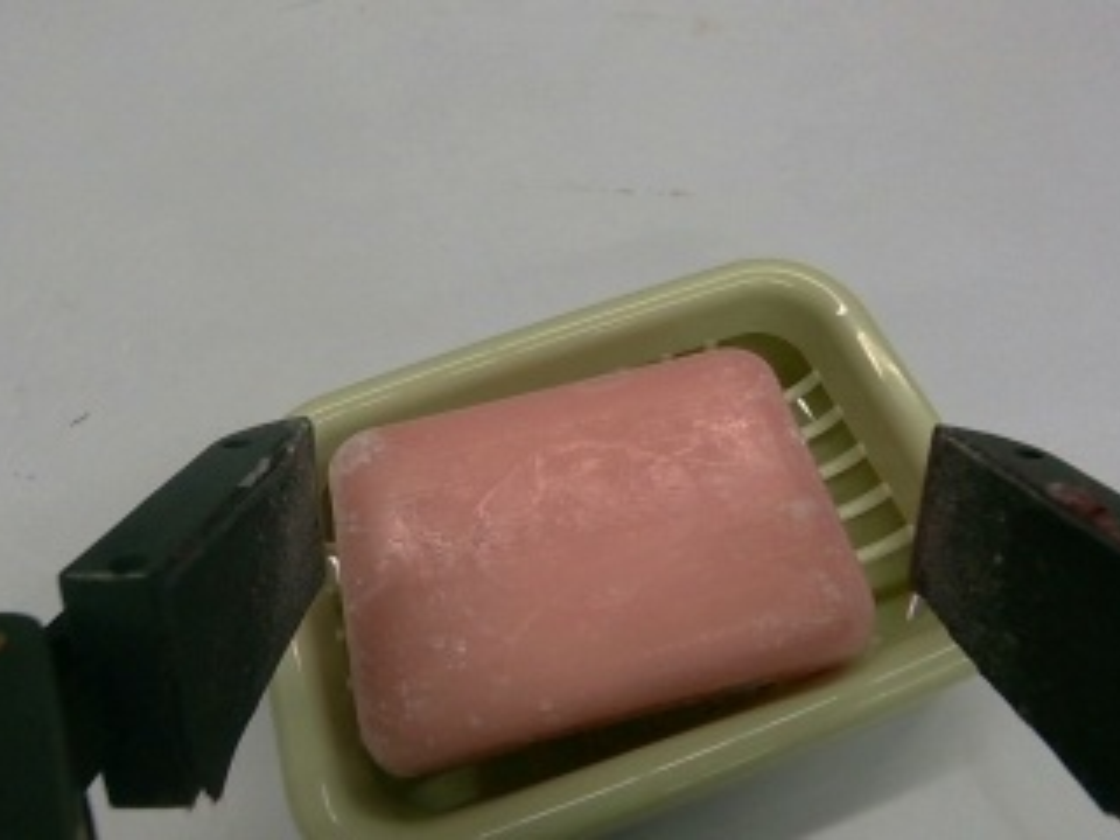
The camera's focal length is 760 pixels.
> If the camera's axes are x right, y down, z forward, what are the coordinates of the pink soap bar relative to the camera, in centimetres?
(0.8, 2.2, 11.0)
